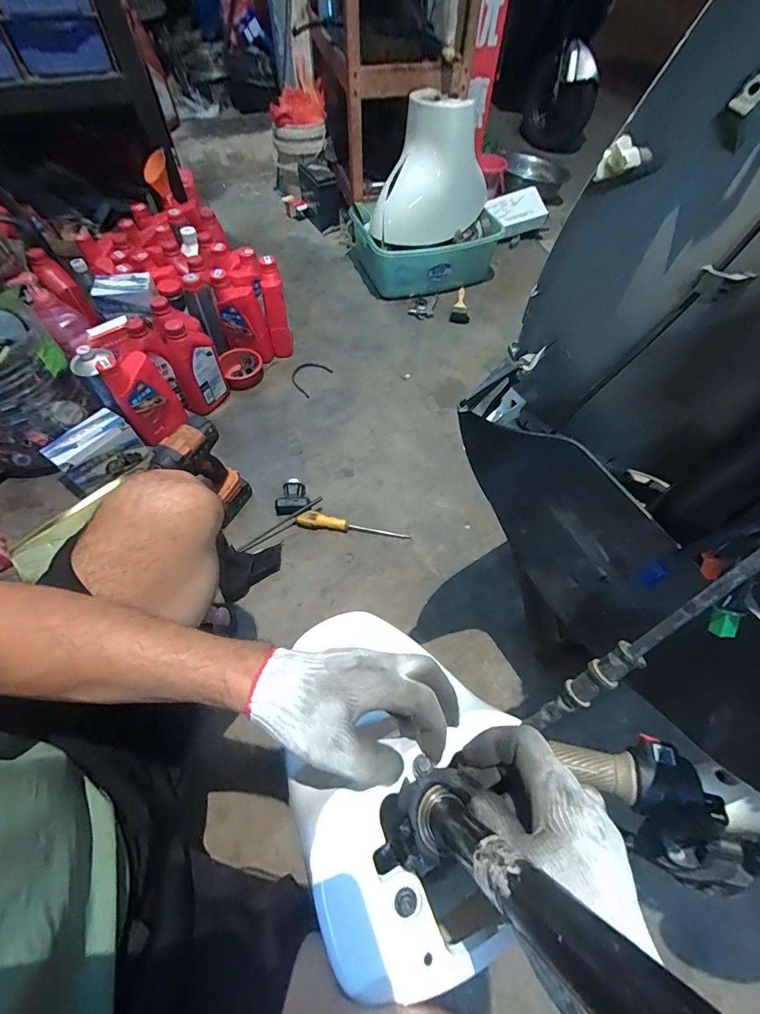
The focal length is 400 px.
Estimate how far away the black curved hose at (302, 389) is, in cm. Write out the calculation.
Edges: (324, 364), (299, 392)
Actual size across the line of sight ≈ 10.5 cm
Apparent size = sqrt((324 - 299)^2 + (392 - 364)^2) = 38 px
Distance = focal length * actual size / apparent size = 400 * 10.5 / 38 = 110.5 cm
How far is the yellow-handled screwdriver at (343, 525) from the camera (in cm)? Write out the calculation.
Edges: (295, 520), (410, 536)
Actual size across the line of sight ≈ 25.1 cm
Apparent size = sqrt((410 - 295)^2 + (536 - 520)^2) = 116 px
Distance = focal length * actual size / apparent size = 400 * 25.1 / 116 = 86.6 cm
